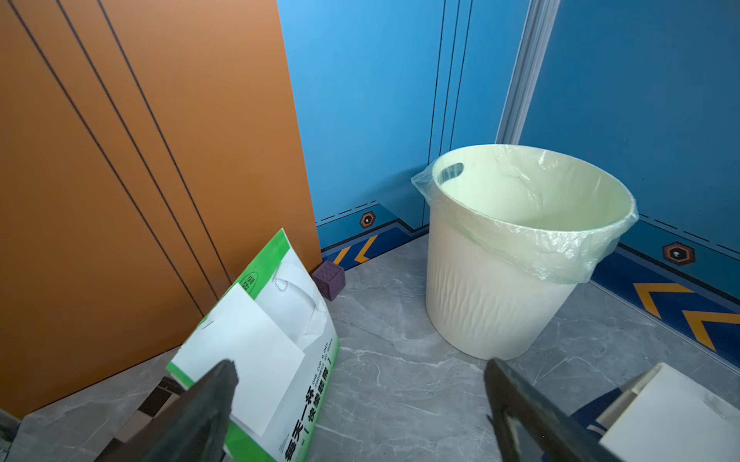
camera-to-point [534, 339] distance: 0.468 m
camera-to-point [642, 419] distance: 0.221 m
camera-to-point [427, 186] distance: 0.407 m
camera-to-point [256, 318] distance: 0.298 m
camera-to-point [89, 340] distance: 0.460 m
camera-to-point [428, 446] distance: 0.392 m
